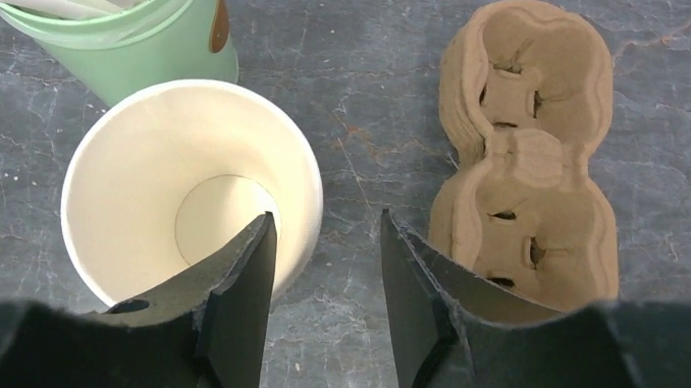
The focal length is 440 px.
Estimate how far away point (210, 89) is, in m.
0.160
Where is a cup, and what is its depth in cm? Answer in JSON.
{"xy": [195, 159], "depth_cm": 21.0}
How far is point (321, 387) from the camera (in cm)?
30.9
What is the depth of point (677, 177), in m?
0.371
